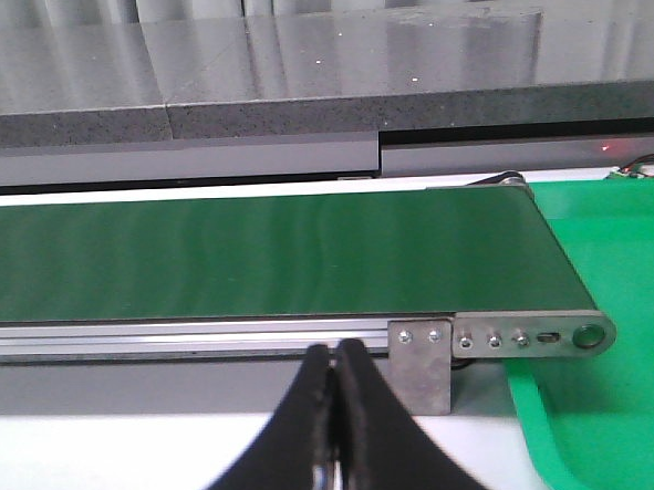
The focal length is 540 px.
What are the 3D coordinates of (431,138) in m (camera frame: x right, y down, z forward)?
(0.114, -0.117, 0.597)

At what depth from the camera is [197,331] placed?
0.30m

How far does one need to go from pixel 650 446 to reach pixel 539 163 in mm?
369

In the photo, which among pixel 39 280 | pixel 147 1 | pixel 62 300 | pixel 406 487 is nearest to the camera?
pixel 406 487

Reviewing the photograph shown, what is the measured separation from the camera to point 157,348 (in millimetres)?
308

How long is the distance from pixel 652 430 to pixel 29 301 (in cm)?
35.6

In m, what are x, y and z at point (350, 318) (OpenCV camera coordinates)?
(0.012, 0.039, 0.293)

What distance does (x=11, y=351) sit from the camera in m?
0.31

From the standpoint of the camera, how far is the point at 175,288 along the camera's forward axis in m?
0.33

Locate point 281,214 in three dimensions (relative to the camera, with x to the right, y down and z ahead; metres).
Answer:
(-0.033, -0.023, 0.398)

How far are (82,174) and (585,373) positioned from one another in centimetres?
54.3

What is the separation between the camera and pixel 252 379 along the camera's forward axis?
356 millimetres

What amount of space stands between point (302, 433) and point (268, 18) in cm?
104.0

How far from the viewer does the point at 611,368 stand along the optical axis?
1.101 feet

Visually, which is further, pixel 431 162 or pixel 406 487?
pixel 431 162

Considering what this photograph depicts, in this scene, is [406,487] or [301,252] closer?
[406,487]

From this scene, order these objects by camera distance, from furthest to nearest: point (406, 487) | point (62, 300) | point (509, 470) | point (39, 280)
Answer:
point (39, 280), point (62, 300), point (509, 470), point (406, 487)

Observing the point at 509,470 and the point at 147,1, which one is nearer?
the point at 509,470

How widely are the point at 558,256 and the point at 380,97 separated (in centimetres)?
28.4

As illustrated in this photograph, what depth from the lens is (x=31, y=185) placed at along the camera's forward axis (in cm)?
63.0

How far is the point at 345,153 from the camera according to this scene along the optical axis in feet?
1.97

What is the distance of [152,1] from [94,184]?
62.6 centimetres

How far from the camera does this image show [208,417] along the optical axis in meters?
0.33
